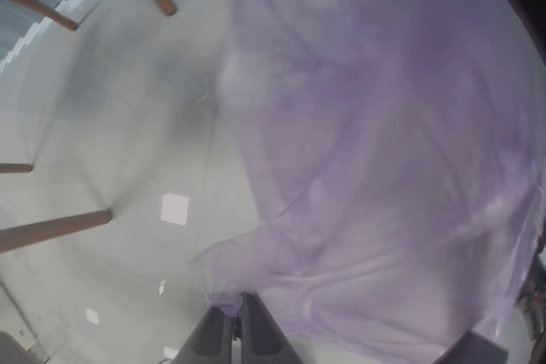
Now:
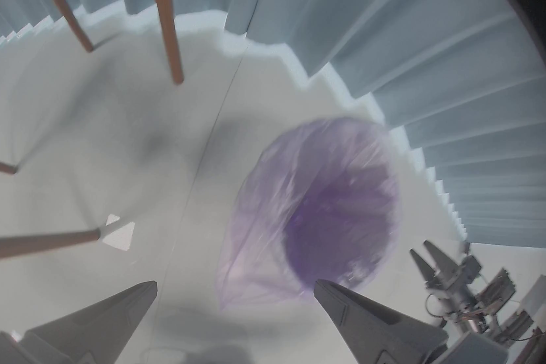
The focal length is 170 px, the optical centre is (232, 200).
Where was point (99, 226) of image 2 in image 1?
[110, 205]
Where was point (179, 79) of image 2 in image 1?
[171, 10]
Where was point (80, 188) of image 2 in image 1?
[86, 167]
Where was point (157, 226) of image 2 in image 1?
[173, 196]
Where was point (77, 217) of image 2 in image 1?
[89, 201]
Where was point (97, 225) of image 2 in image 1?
[108, 205]
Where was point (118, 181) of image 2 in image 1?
[121, 147]
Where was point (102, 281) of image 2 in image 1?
[125, 269]
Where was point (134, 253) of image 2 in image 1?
[151, 234]
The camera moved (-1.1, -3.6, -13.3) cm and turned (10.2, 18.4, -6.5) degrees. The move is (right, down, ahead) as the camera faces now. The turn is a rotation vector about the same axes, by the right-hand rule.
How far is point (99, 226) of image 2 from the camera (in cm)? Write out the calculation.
In image 1: (110, 205)
Lens distortion: too large to triangulate
Estimated depth ≈ 32.7 cm
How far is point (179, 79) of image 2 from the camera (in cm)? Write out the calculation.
In image 1: (171, 10)
Lens distortion: too large to triangulate
Estimated depth ≈ 34.8 cm
